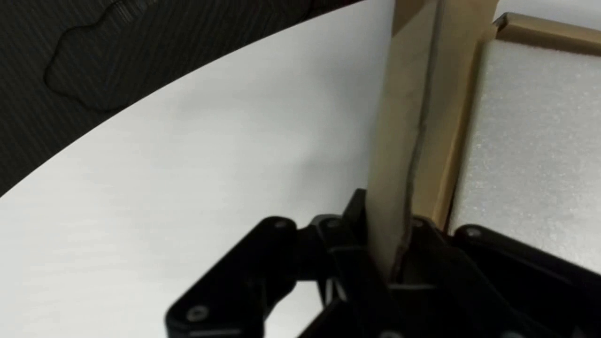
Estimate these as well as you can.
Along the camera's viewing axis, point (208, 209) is 31.0 cm out.
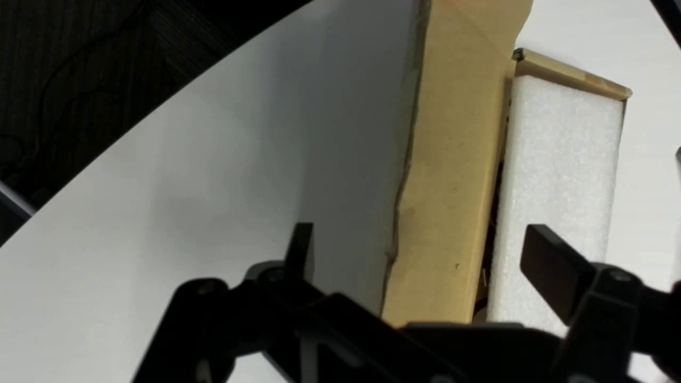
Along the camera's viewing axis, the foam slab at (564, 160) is 27.7 cm out.
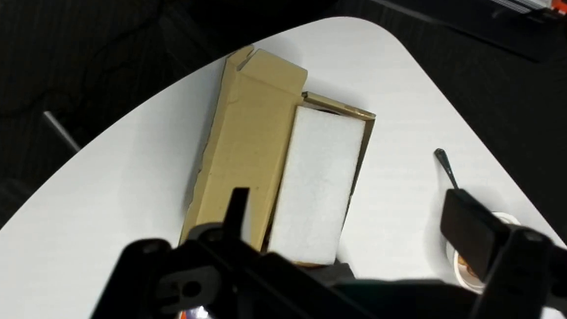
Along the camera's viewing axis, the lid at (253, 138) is 49.3 cm out.
